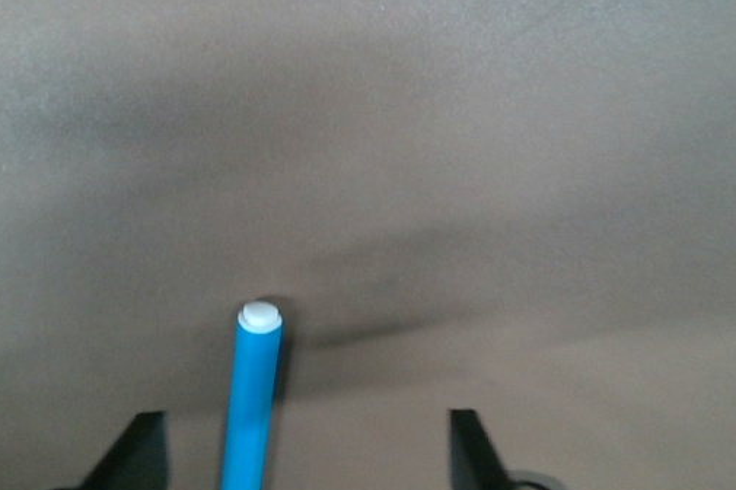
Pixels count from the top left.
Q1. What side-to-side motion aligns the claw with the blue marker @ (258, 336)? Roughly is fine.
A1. 2 cm to the left.

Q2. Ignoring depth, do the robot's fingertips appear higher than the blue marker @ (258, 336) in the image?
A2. No.

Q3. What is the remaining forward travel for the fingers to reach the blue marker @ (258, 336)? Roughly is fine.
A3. 3 cm.

